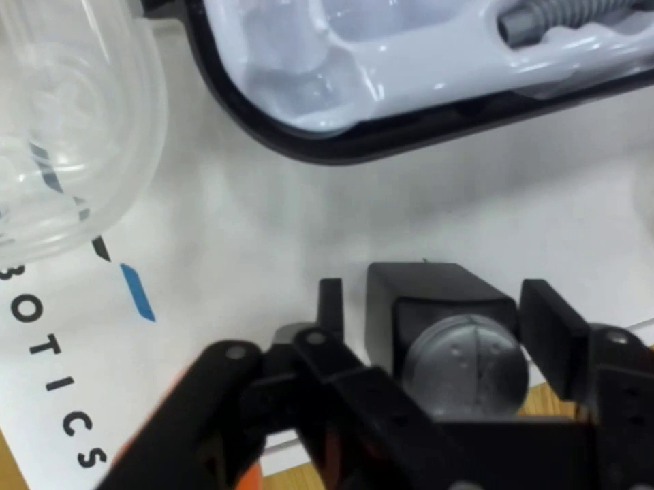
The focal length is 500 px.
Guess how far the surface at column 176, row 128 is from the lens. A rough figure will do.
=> 17 cm from the camera.
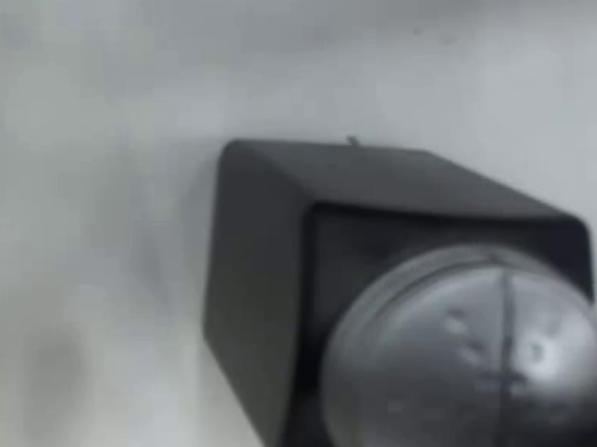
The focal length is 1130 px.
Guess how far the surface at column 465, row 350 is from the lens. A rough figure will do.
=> 13 cm from the camera.
